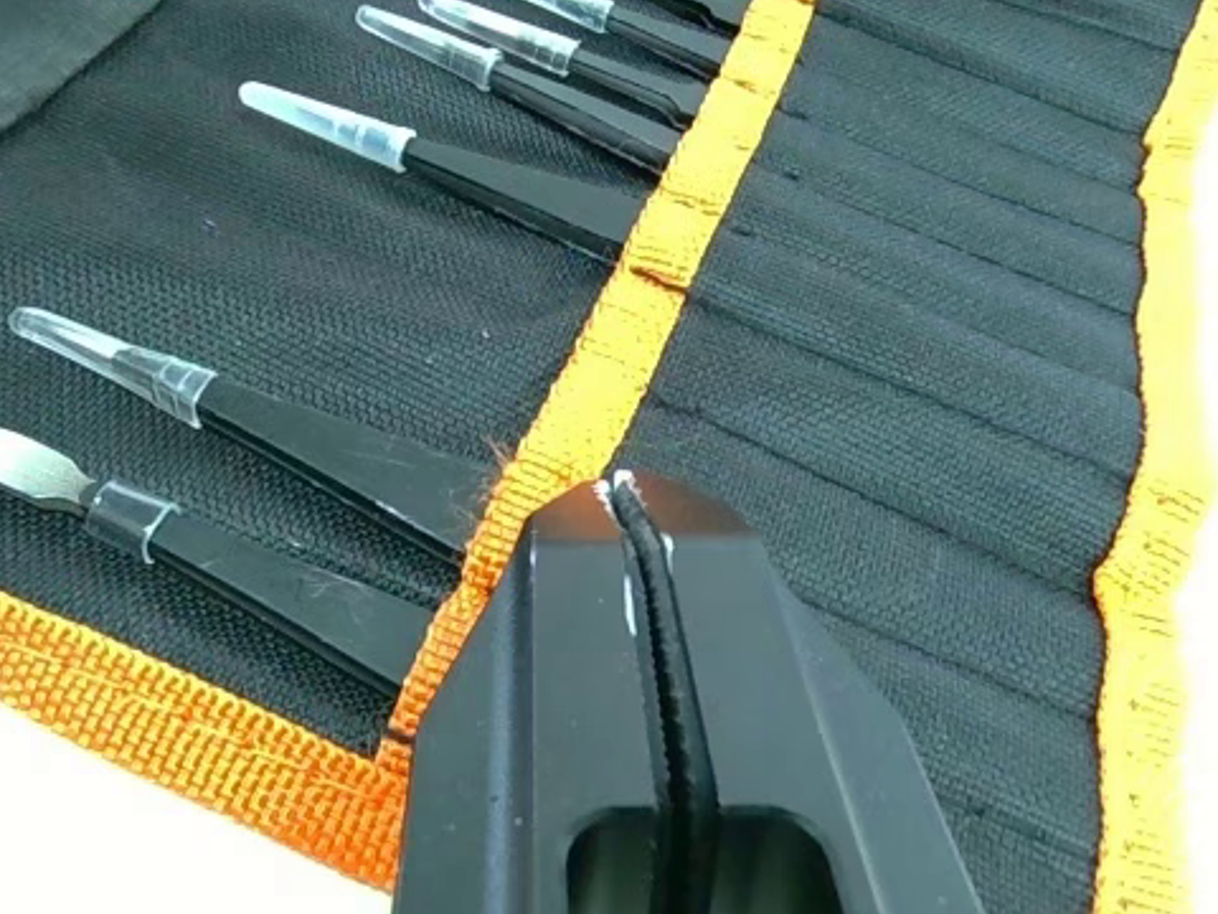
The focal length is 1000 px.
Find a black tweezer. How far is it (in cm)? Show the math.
Location: (628, 133)
Endpoints: (364, 6), (670, 154)
Apparent size = sqrt((670 - 364)^2 + (154 - 6)^2) = 340 px
Real size: about 5.0 cm
Depth = focal length * real size / apparent size = 1000 * 5.0 / 340 = 14.7 cm
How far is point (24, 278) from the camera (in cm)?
11.6
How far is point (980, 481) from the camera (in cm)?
11.1
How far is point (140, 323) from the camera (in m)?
0.12
